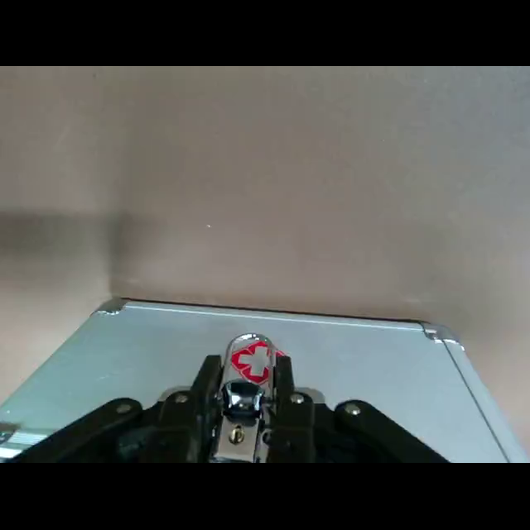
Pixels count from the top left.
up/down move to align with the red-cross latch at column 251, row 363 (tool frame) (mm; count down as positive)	-2
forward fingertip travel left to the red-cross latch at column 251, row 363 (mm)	7
